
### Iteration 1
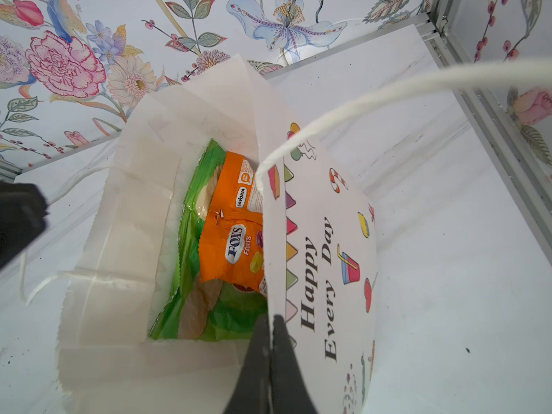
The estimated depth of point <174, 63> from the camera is 49.5 centimeters.
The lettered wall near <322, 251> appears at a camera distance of 14.3 centimeters.
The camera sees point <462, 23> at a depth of 43.5 centimeters.

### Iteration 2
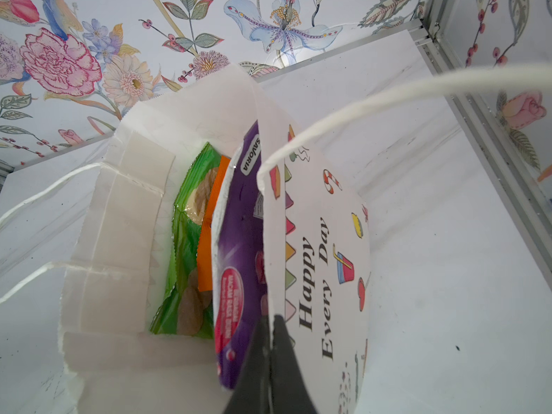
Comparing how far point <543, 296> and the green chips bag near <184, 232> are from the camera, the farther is point <543, 296>.
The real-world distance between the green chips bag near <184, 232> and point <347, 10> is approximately 51.1 centimeters.
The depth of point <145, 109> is 18.8 centimeters.
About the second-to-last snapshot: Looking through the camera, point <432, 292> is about 30.7 centimeters away.
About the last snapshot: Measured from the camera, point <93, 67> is 47.7 centimeters away.
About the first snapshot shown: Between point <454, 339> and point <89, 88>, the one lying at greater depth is point <89, 88>.
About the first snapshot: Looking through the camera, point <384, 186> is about 36.4 centimeters away.
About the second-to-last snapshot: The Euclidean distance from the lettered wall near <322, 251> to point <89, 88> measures 65.2 centimeters.
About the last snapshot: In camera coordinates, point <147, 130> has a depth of 19.9 centimeters.
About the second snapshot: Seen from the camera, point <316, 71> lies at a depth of 47.5 centimeters.
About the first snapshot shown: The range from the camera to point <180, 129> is 21.1 centimeters.
